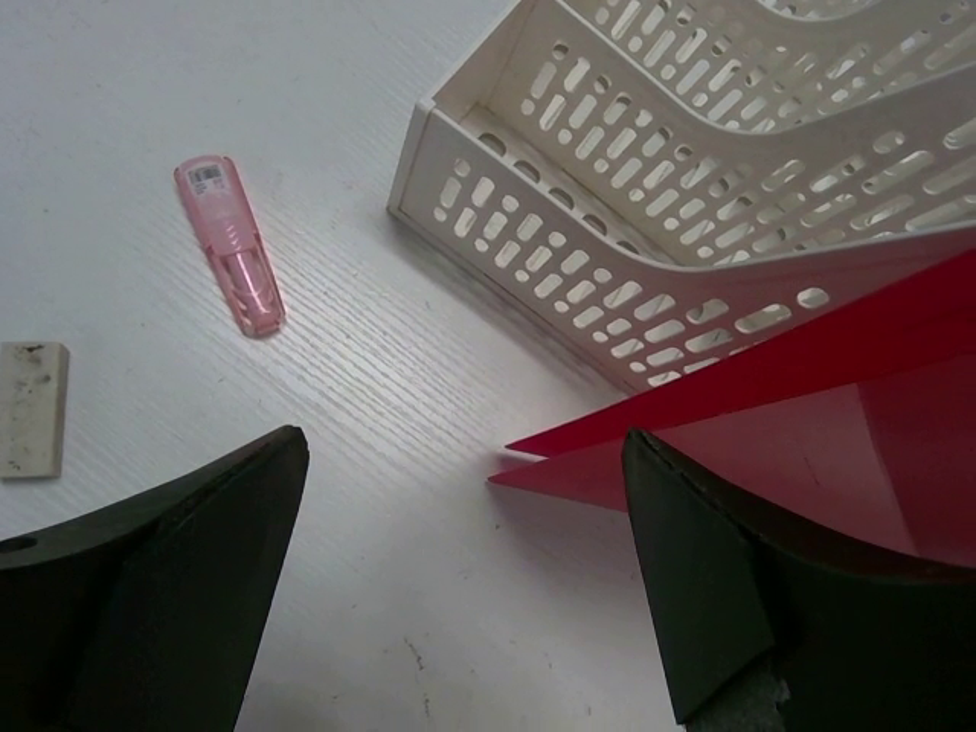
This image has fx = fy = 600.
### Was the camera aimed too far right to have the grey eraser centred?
Yes

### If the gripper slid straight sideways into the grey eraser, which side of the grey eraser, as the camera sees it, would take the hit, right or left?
Right

